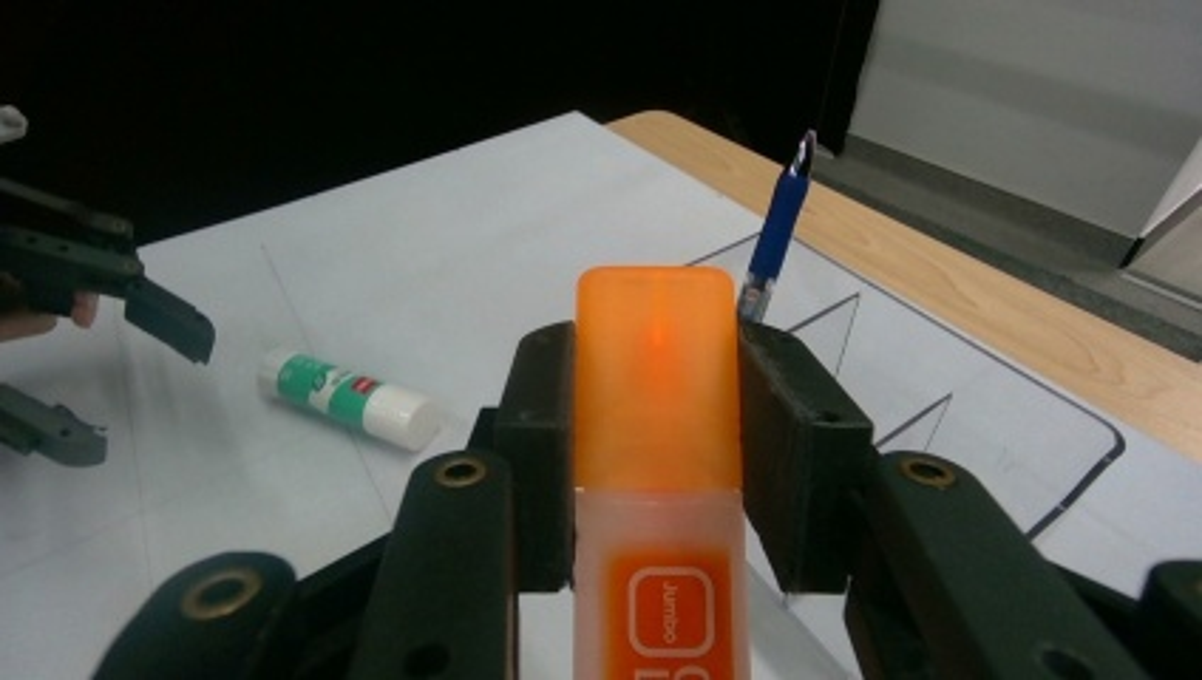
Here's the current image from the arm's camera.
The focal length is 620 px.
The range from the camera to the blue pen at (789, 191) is 22.0 centimeters.
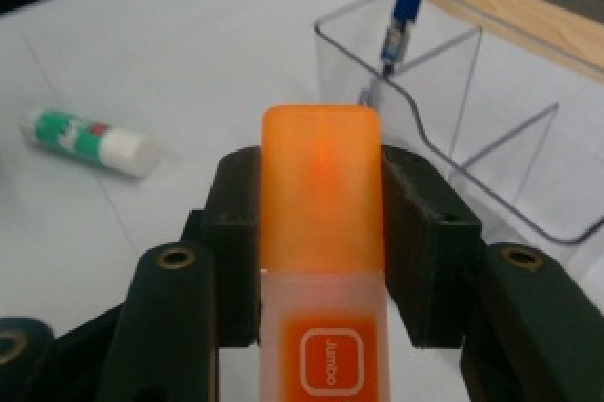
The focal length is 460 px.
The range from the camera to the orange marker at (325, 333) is 7.4 centimeters.
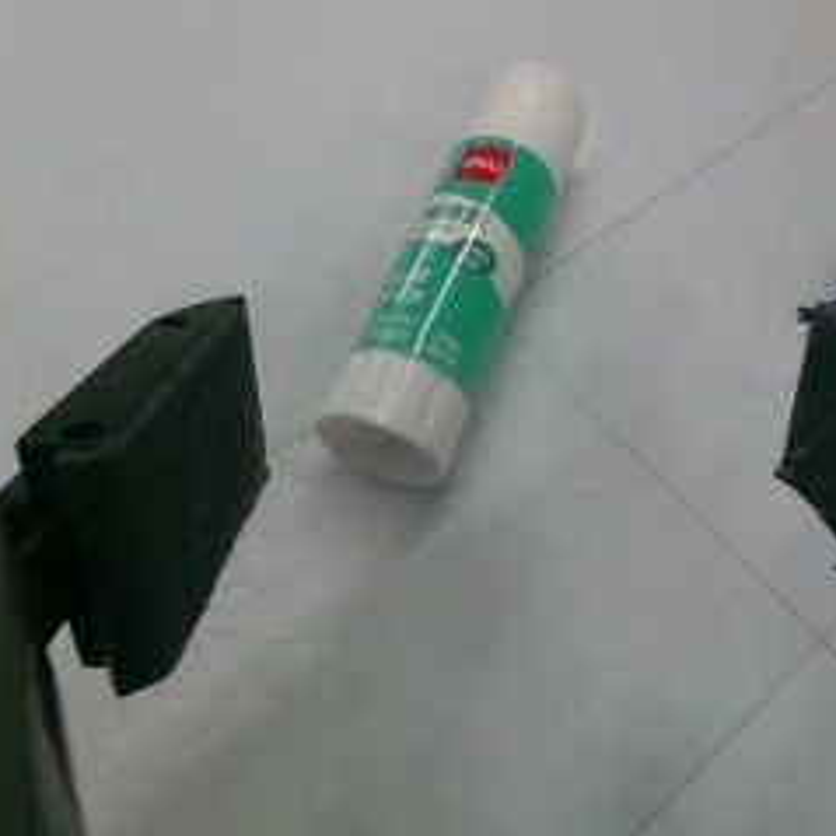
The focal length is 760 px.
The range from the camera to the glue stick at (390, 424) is 12.8 centimeters.
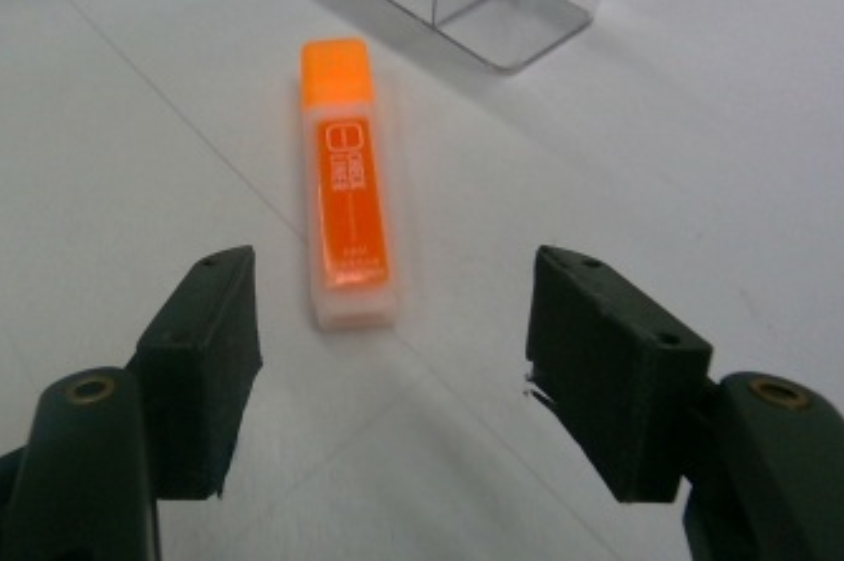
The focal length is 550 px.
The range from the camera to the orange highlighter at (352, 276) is 15.9 centimeters.
